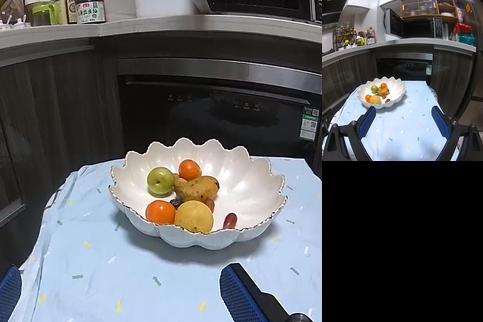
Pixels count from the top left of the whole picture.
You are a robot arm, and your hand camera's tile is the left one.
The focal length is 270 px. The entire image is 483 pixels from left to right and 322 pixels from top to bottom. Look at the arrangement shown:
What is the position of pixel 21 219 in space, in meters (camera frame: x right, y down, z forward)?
(-0.337, 0.139, 0.571)

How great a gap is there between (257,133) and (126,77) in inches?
16.13

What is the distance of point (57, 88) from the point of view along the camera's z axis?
62.0cm

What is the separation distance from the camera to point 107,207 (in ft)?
1.47

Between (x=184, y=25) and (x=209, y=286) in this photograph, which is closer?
(x=209, y=286)

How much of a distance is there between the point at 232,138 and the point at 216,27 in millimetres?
299

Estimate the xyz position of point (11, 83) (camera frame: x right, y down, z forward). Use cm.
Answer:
(-31.2, -17.7, 48.8)

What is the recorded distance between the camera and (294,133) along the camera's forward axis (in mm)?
634

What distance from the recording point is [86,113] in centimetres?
74.8

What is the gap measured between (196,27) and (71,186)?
48.0 centimetres

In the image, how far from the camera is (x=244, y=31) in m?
0.56

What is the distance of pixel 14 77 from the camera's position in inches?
19.40

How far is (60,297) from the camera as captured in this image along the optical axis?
27.0 centimetres

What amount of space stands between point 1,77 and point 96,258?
0.42m

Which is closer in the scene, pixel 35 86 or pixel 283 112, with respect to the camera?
pixel 35 86

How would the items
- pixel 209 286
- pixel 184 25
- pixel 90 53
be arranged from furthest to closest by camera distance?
pixel 90 53 > pixel 184 25 > pixel 209 286

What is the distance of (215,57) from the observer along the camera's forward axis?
64.2cm
